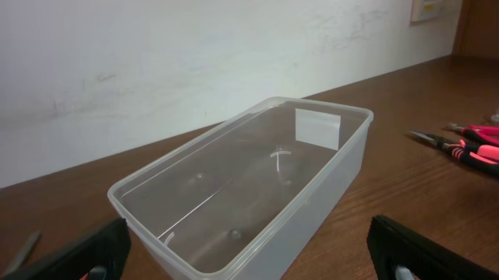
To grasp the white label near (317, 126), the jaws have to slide right.
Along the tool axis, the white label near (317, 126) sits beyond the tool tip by 12.7 inches.
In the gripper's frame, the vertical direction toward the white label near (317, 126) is down.
